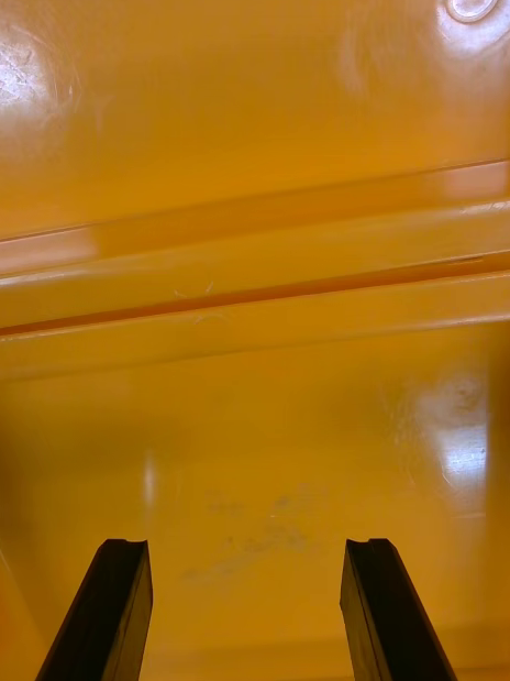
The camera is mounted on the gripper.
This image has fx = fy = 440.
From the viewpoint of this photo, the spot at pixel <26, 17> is 15 centimetres away.
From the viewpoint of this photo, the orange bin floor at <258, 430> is 22 centimetres away.
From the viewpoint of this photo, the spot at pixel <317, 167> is 17 centimetres away.
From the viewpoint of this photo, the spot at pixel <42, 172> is 17 centimetres away.
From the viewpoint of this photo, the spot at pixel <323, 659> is 28 centimetres away.
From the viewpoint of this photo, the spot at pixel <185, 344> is 13 centimetres away.
